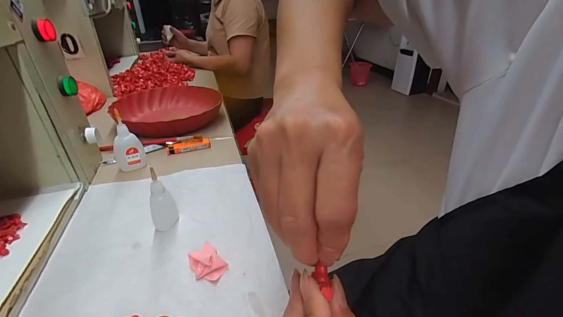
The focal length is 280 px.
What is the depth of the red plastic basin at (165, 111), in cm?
66.7
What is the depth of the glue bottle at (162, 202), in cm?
34.7
